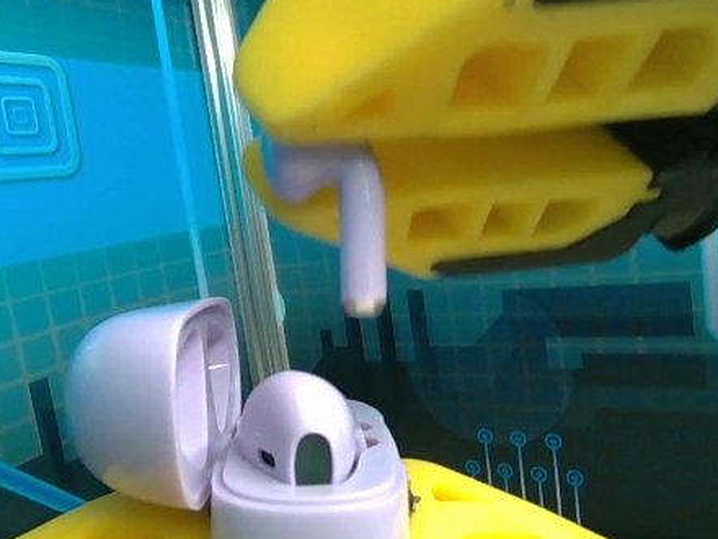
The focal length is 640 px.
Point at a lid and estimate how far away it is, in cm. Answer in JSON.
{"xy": [154, 373], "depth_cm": 6.3}
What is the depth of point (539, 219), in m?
0.104
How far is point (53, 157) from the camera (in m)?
0.604
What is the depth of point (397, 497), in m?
0.060
